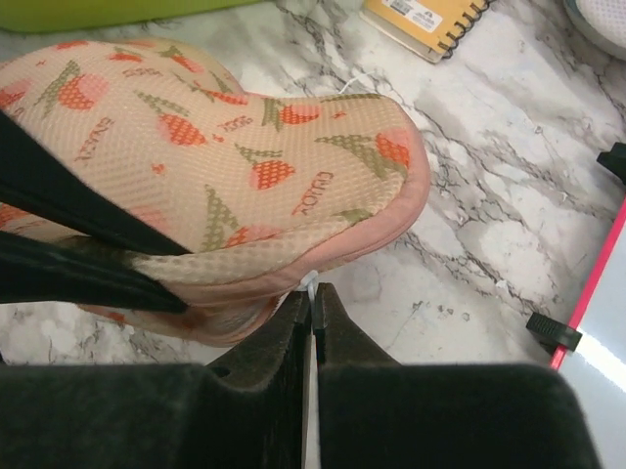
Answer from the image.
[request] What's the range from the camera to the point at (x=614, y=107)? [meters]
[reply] 0.34 meters or so.
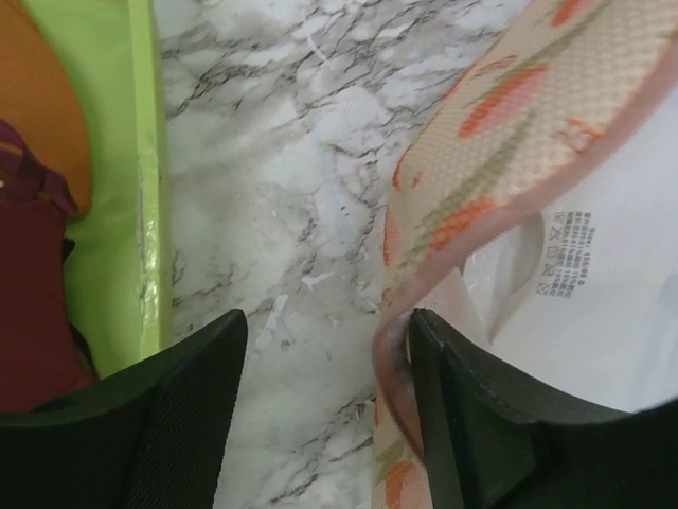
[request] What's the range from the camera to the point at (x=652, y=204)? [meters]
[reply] 0.20 meters or so.
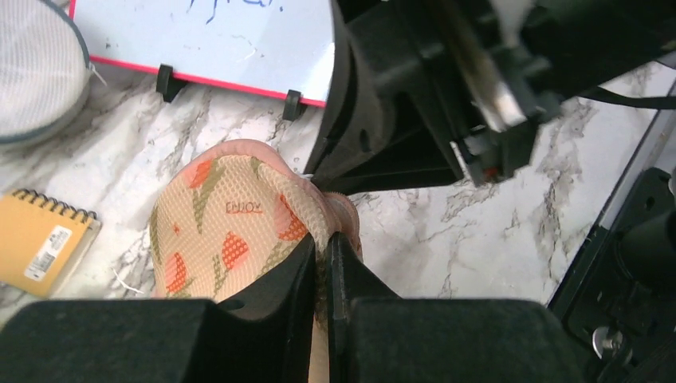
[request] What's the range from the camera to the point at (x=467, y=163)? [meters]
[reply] 0.12 meters or so.
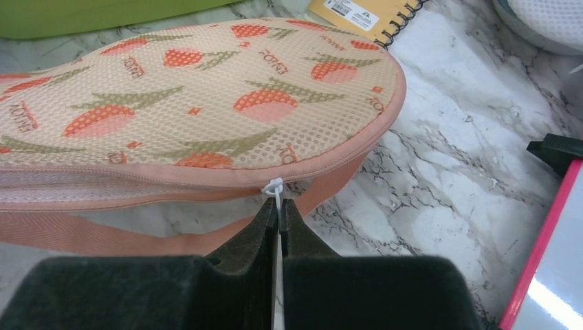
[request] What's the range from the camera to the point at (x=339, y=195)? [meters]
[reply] 0.24 meters or so.
